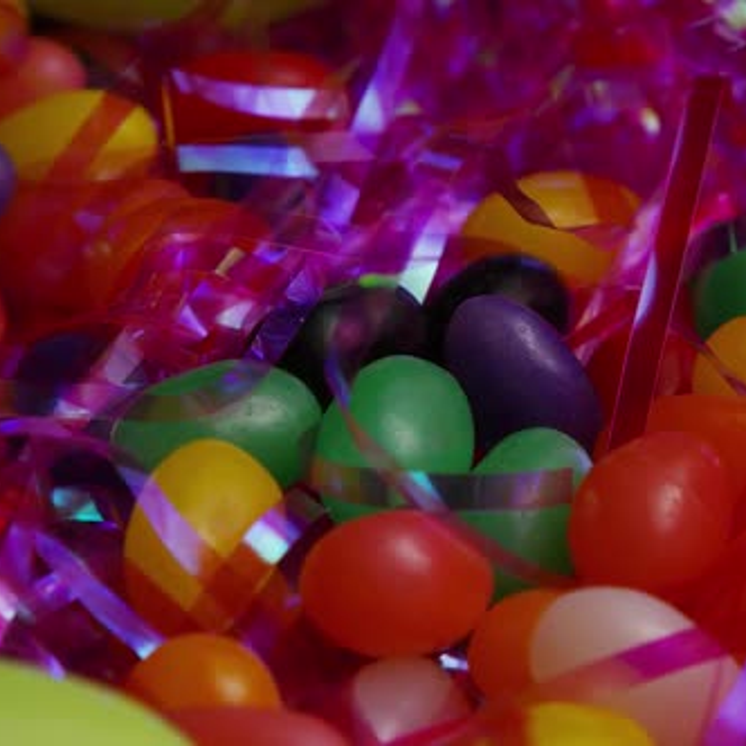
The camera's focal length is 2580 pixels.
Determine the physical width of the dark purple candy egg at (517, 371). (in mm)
11 mm
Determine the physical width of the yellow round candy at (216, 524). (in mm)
12 mm
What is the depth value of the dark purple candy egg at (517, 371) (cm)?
24.2 cm
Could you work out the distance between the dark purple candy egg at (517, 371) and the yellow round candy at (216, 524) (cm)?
3.5 cm
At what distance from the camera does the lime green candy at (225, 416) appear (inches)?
9.4 in
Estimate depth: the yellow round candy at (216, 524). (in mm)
225 mm
